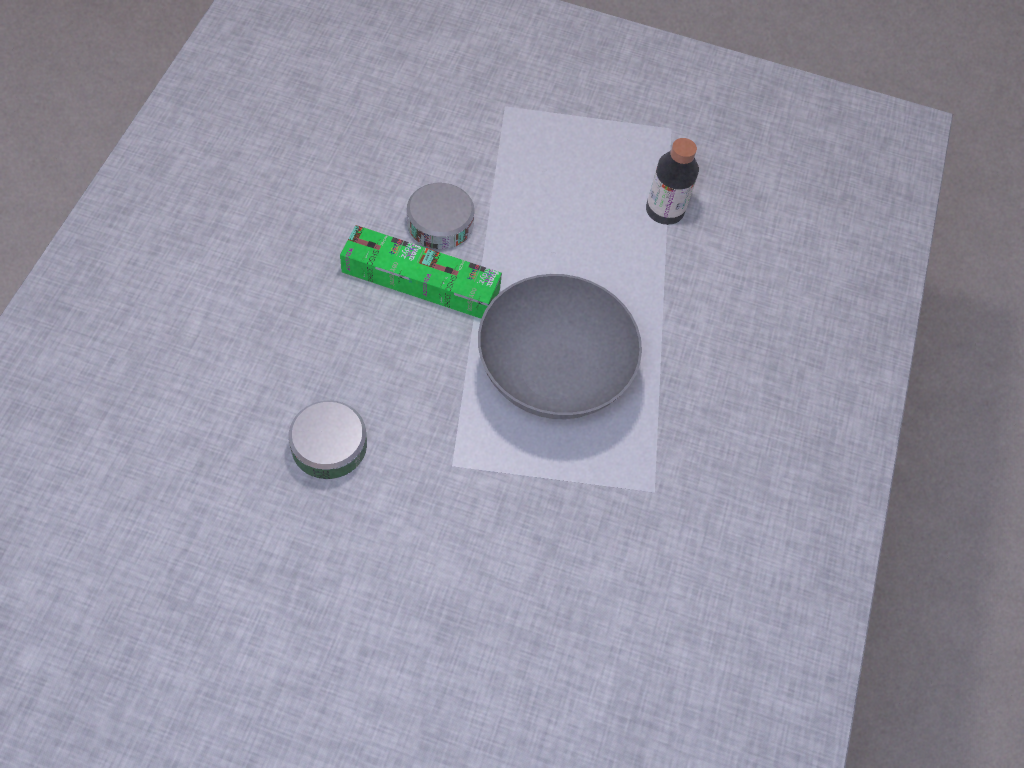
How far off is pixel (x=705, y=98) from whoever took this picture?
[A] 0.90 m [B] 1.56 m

[B]

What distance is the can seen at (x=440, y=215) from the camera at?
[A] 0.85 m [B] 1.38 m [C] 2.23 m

[B]

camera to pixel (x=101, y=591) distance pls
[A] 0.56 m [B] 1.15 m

[B]

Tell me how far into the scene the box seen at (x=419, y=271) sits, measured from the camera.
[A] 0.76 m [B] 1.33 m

[B]

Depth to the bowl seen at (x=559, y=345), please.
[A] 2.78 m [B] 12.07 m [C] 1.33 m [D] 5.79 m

[C]

